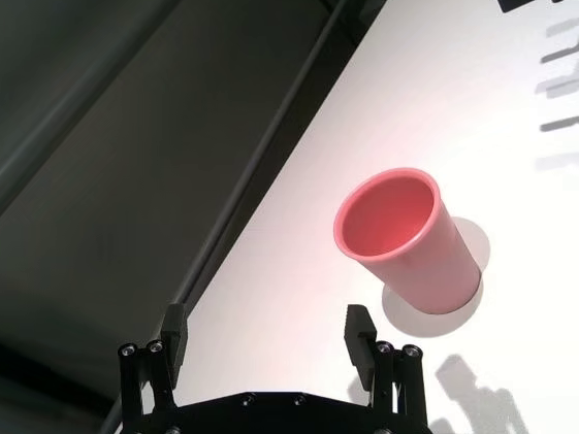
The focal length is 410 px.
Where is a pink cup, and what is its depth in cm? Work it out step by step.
Pixel: (394, 227)
Opposite edges: (369, 180), (436, 313)
Size in pixels = √((436 - 369)² + (313 - 180)²) = 149 px
Actual size ≈ 9.7 cm
Depth = focal length · actual size / size in pixels = 410 · 9.7 / 149 = 26.7 cm
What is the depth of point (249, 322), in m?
0.39
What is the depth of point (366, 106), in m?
0.49
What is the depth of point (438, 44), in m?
0.46
